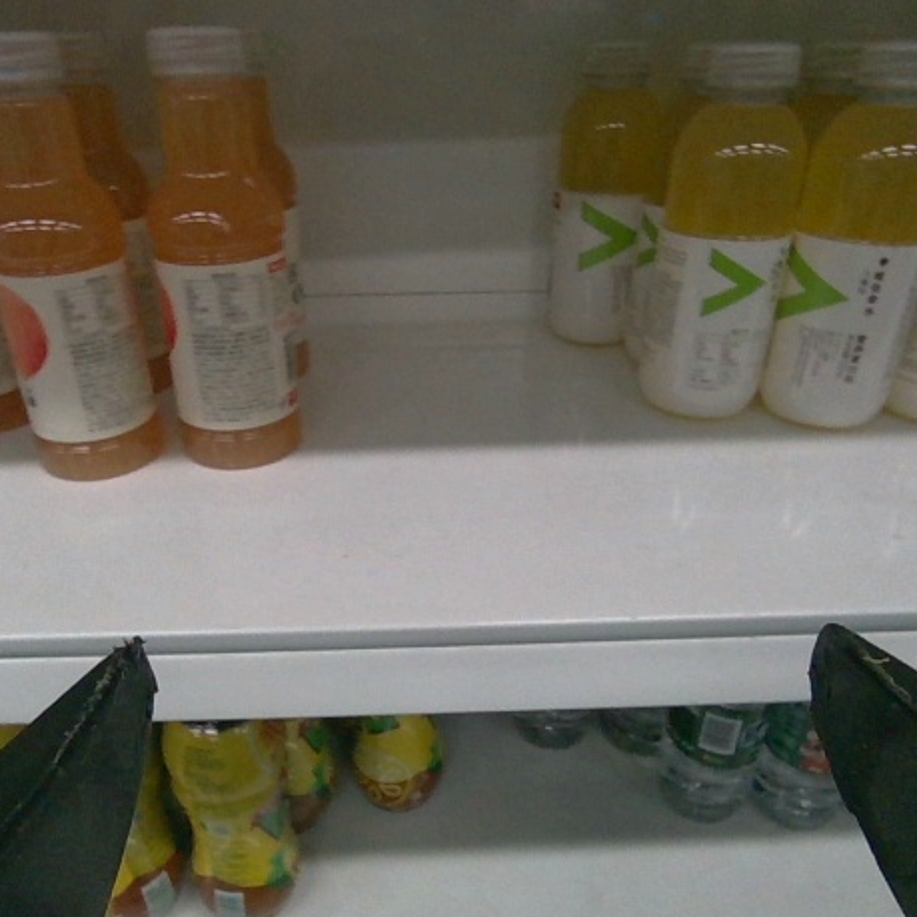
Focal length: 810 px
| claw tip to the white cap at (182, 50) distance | 0.324 m |
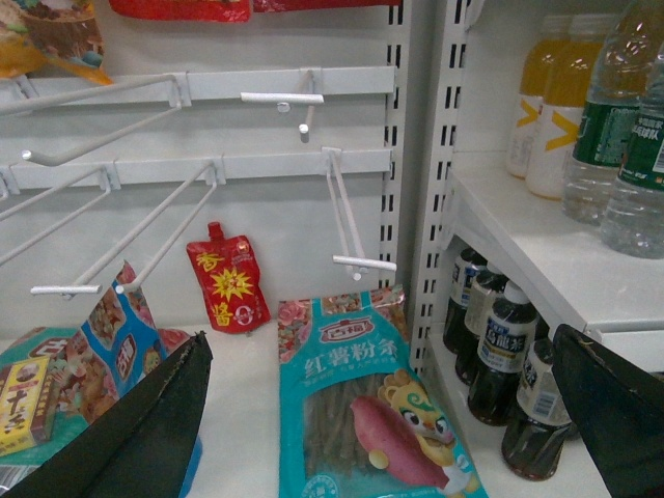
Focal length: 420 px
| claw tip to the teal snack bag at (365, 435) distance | 0.370 m |
